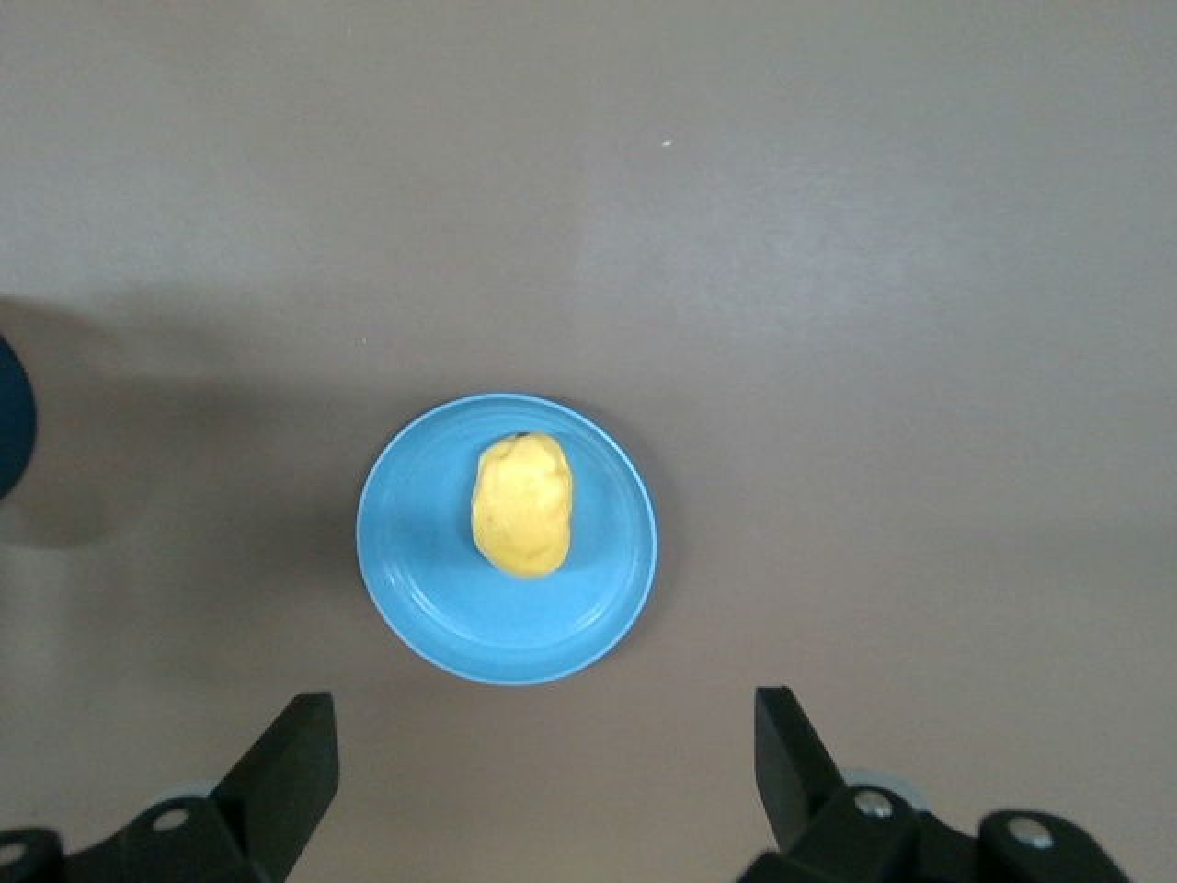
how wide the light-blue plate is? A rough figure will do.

20 centimetres

